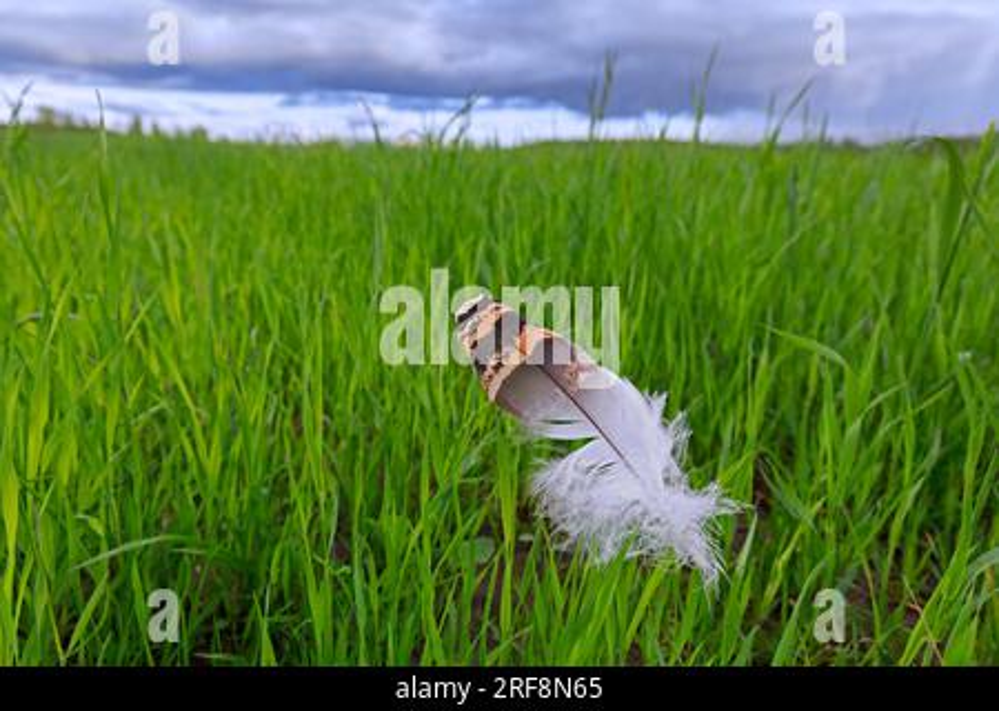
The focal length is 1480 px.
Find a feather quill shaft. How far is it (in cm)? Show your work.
Position in the image: (613, 449)
Edges: (467, 303), (715, 578)
Size in the image = sqrt((715 - 467)**2 + (578 - 303)**2) = 370 px
Real size ~ 7.0 cm
Distance from the camera = focal length * real size / size in the image = 1480 * 7.0 / 370 = 28.0 cm
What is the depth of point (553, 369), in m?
0.279
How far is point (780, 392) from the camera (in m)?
0.358
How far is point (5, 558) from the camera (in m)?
0.279
